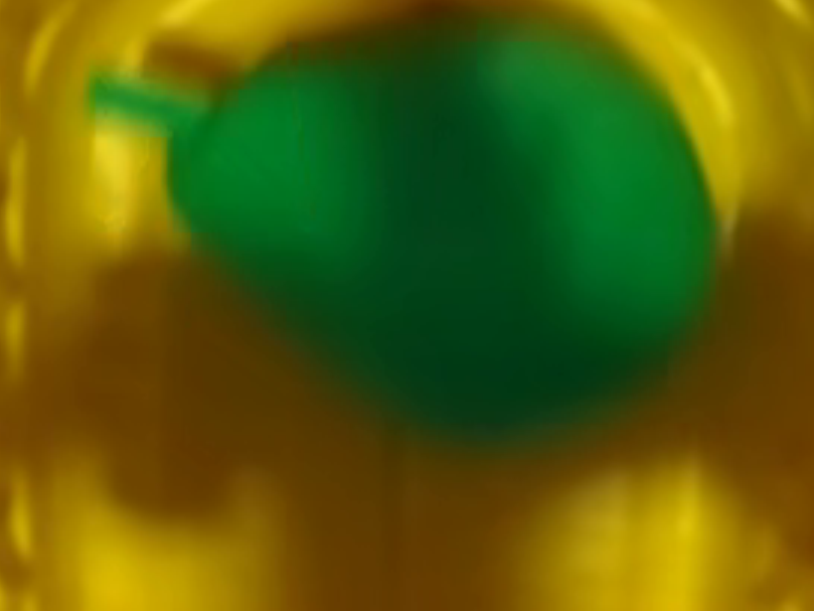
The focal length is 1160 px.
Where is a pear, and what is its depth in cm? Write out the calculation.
Position in the image: (448, 225)
Edge pixels: (225, 273), (705, 182)
Apparent span = √((705 - 225)² + (273 - 182)²) = 489 px
Real span ≈ 8.4 cm
Distance from the camera = focal length · real span / apparent span = 1160 · 8.4 / 489 = 19.9 cm
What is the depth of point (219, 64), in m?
0.180
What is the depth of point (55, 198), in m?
0.173
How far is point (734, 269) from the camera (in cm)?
20.4
